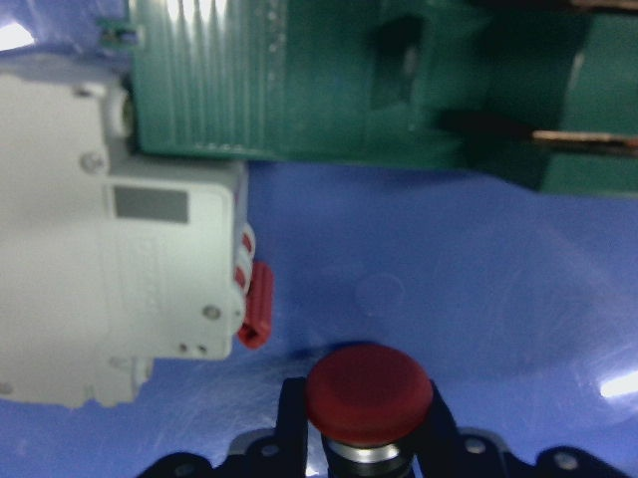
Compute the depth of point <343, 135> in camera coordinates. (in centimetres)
Somewhere near 9.1 cm.
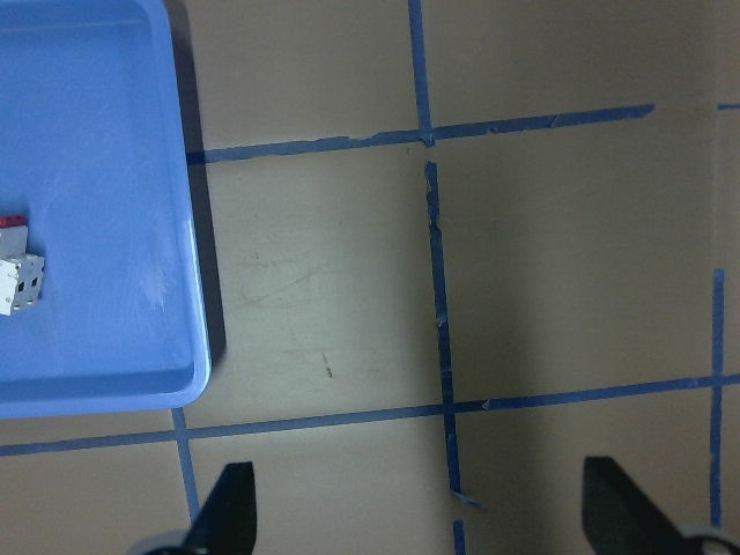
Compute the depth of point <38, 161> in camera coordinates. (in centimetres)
Somewhere near 43.5 cm.
